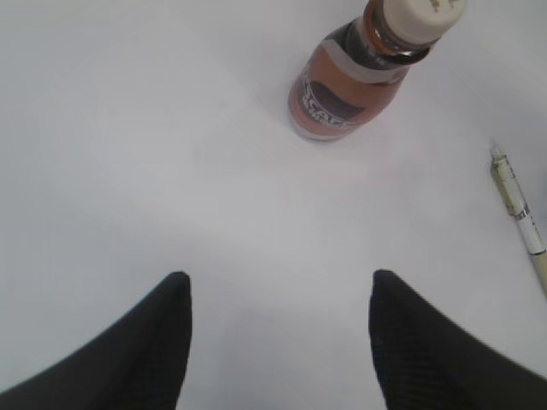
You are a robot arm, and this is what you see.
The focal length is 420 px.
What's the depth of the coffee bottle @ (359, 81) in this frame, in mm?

222 mm

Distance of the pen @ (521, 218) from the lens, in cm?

35 cm

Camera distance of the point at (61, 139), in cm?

29 cm

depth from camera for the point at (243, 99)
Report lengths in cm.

31 cm

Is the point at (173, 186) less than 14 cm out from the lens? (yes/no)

no

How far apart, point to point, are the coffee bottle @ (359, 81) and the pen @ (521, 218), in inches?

8 in

